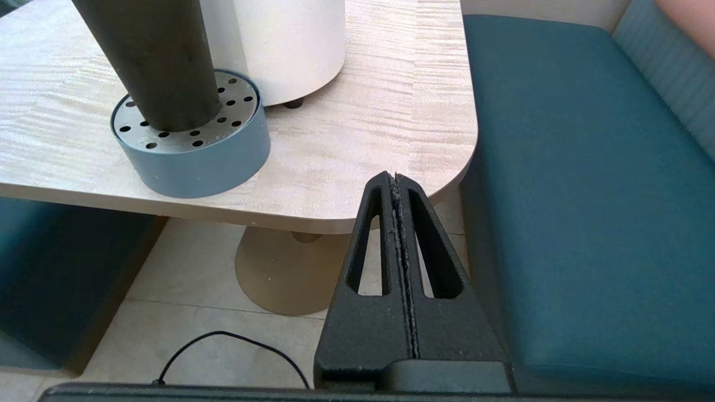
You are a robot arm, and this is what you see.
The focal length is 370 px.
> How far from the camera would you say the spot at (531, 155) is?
approx. 77 centimeters
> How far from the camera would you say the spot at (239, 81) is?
approx. 33 centimeters
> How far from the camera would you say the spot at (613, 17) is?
approx. 119 centimeters
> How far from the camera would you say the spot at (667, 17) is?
approx. 95 centimeters
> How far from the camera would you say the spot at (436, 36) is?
approx. 49 centimeters
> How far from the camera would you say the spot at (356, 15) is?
approx. 54 centimeters
